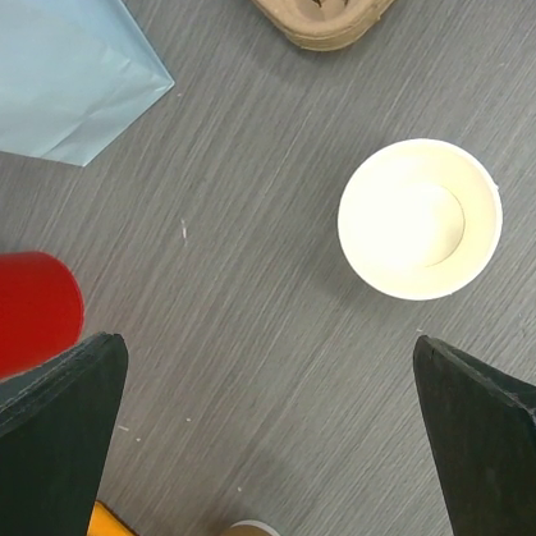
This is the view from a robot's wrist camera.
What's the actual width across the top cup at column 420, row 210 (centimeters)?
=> 8.7 cm.
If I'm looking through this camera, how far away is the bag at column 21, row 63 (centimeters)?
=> 29.1 cm.
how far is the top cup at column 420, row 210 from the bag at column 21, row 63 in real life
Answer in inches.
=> 10.7 in.
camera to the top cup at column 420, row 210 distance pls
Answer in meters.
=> 0.358 m.
